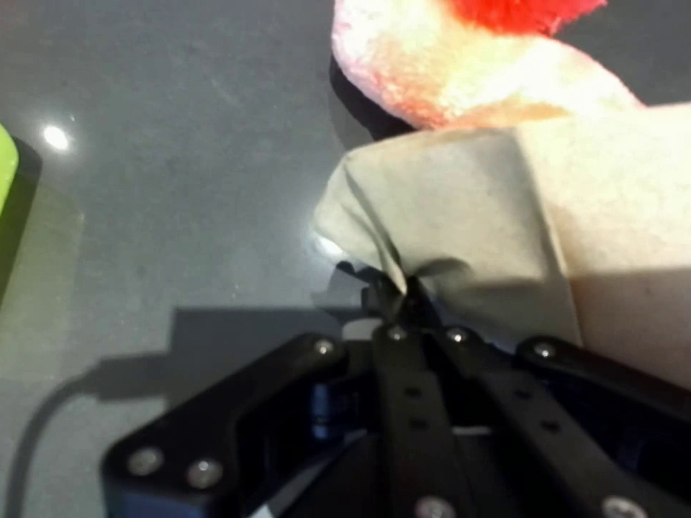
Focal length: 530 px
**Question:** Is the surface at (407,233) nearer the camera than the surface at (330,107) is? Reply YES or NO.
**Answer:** YES

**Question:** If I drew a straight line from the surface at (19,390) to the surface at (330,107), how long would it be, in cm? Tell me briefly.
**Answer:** roughly 16.7 centimetres

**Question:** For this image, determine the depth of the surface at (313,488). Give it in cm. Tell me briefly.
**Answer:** The surface at (313,488) sits about 8.3 centimetres away.

